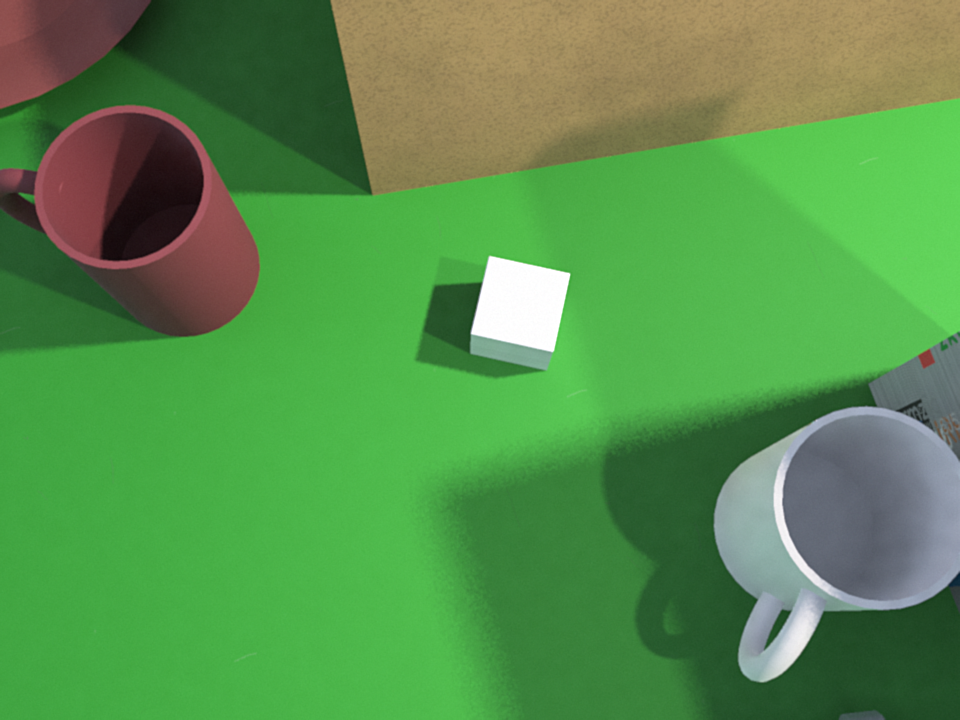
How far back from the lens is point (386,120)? 43.6 centimeters.
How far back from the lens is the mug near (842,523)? 46.8 centimeters.
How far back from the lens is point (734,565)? 45.2 centimeters.
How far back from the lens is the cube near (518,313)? 45.6 centimeters.
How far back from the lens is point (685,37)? 41.5 centimeters.
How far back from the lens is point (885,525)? 45.4 centimeters.
